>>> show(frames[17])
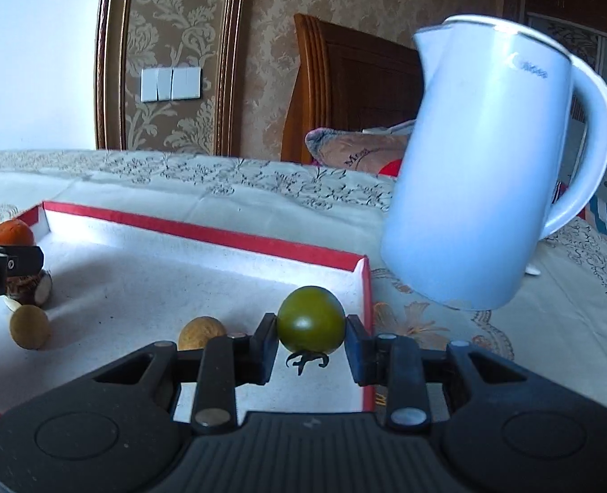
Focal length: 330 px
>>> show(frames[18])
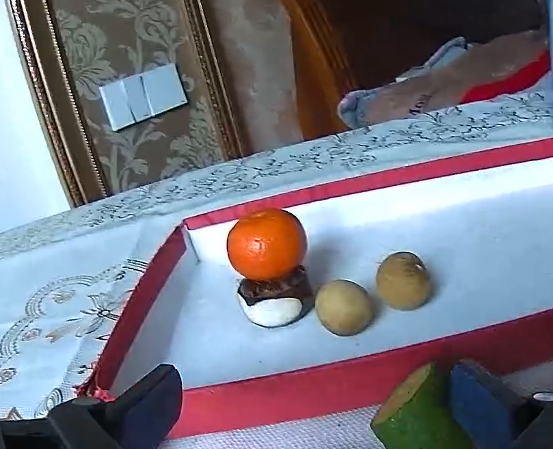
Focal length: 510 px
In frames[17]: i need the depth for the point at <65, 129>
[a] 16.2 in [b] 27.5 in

[b]

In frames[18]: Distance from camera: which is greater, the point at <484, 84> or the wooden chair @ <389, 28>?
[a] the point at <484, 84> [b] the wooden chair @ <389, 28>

[b]

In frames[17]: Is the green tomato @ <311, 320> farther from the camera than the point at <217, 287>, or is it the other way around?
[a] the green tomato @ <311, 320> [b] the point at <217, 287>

[b]

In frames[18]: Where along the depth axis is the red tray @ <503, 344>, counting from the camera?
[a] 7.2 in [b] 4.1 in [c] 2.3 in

[a]

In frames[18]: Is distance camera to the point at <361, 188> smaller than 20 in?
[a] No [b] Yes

[b]

